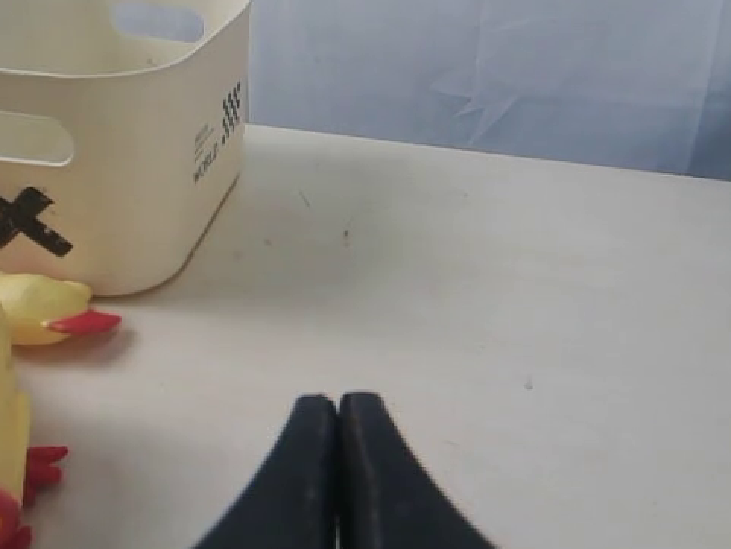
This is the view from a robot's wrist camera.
closer: pixel x=169, y=155 or pixel x=259, y=161: Pixel x=169, y=155.
shallower of pixel x=394, y=294 and pixel x=312, y=12: Pixel x=394, y=294.
pixel x=602, y=358 distance from lens: 0.437 meters.
estimated depth of pixel x=610, y=169: 0.652 meters.
pixel x=602, y=358 to pixel x=610, y=169 dist: 0.266 meters.
pixel x=23, y=14 depth from viewpoint: 0.540 meters.
